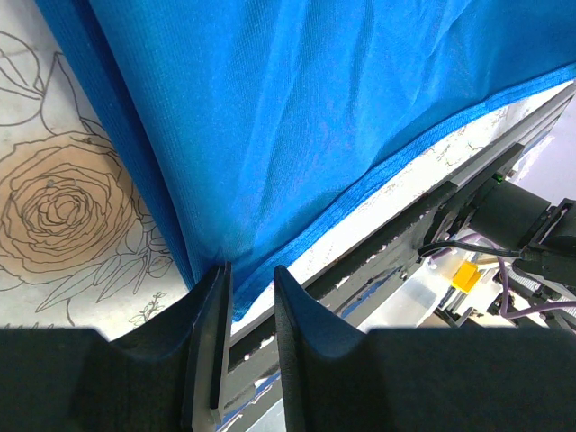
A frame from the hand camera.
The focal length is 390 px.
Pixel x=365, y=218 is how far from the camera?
Approx. 24.2 cm.
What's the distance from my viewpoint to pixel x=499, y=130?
Approx. 38.5 cm.
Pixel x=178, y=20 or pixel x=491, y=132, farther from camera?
Pixel x=491, y=132.
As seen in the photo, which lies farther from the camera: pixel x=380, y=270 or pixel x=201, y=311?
Pixel x=380, y=270.
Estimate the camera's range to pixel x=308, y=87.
Approx. 12.7 cm.
